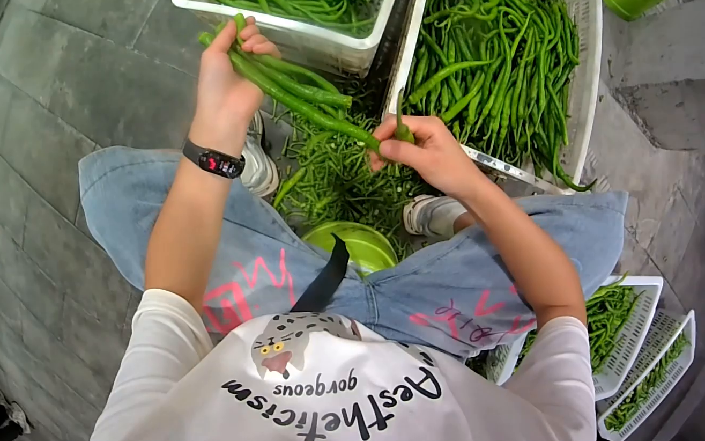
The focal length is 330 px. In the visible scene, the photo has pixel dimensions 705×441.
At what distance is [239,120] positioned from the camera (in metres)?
0.28

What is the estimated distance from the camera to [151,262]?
0.991 feet

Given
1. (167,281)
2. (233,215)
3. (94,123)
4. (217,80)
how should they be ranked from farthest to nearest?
(94,123)
(233,215)
(167,281)
(217,80)

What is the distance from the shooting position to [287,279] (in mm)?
416

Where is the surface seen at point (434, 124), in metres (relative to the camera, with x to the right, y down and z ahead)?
(0.079, -0.090, 0.298)

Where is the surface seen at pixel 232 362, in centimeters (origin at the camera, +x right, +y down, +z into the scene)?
(-11.6, 14.3, 29.1)

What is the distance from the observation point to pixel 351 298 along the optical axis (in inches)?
17.63

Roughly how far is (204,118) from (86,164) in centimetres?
16.6

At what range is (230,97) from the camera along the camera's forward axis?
0.896ft

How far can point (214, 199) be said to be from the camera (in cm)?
30.0

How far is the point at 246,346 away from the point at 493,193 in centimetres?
30.5

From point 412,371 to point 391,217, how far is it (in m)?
0.52

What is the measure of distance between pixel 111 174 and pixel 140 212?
5.7 cm

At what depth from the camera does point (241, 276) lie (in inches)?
15.31

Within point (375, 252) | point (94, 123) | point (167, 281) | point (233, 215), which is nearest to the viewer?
point (167, 281)

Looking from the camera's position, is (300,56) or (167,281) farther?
(300,56)

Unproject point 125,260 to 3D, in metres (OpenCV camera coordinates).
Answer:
(-0.271, 0.050, 0.326)

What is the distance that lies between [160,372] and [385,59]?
2.519 ft

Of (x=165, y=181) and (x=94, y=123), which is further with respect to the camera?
(x=94, y=123)

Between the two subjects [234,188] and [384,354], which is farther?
[234,188]

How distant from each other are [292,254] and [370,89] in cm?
49.9

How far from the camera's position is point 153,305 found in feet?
0.94

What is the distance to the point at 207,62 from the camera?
264mm
